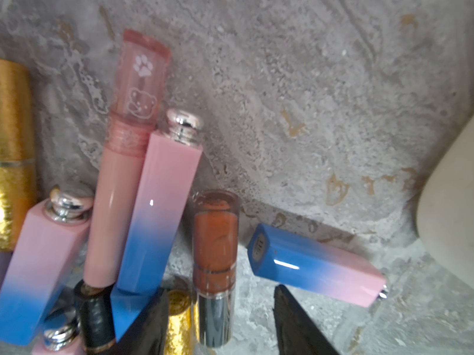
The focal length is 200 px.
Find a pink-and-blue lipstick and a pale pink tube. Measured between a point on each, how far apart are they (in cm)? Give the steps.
Pink-and-blue lipstick: pixel (158, 215), depth: about 8.1 cm
Pale pink tube: pixel (114, 199), depth: about 8.0 cm
Offset in the image plane: about 1.8 cm
Depth offset = 8.1 - 8.0 = 0.1 cm
Total distance = sqrt(offset in the image plane^2 + depth offset^2) = sqrt(1.8^2 + 0.1^2) = 1.8 cm
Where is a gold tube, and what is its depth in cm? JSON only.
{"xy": [179, 319], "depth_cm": 10.3}
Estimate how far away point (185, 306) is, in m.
0.107
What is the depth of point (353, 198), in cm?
10.8
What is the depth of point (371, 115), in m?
0.096
